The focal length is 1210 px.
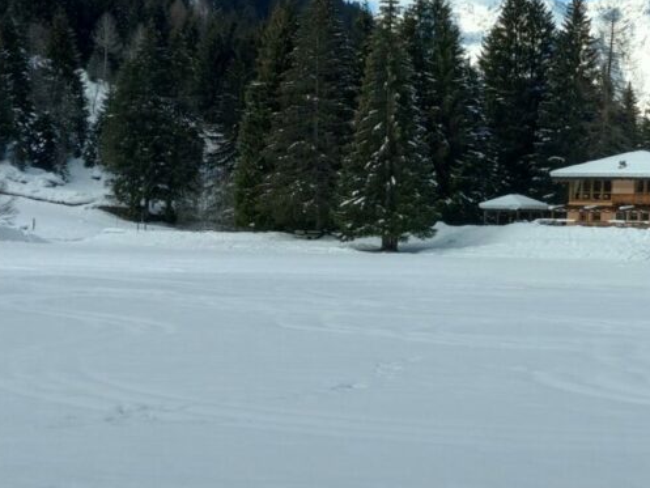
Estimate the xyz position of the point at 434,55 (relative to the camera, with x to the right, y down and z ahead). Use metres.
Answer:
(5.52, -9.16, 59.11)

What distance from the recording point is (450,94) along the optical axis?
56815mm

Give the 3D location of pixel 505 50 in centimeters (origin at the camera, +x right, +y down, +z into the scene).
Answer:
(964, -1023, 6345)

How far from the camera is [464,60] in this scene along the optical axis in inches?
2454

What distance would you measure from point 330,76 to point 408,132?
18.4 ft

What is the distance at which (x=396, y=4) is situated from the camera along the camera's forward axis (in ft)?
174

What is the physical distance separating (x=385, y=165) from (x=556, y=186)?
1846 centimetres

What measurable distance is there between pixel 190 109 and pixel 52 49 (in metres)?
14.7

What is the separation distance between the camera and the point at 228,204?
5903 centimetres

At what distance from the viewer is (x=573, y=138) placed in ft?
211

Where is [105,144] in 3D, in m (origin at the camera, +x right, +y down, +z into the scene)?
(-10.89, -5.13, 66.58)

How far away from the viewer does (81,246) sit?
47.6 m

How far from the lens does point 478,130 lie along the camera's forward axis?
191ft

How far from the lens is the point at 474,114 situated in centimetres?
5766

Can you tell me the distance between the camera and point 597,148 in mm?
68312
